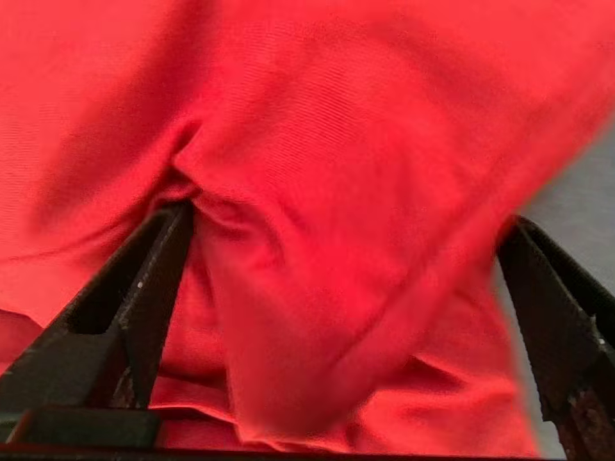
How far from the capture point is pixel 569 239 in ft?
0.410

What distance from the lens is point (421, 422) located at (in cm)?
13.0

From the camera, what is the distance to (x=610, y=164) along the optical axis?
0.114 meters

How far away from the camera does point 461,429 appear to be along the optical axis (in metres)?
0.129

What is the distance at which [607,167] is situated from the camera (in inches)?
4.52
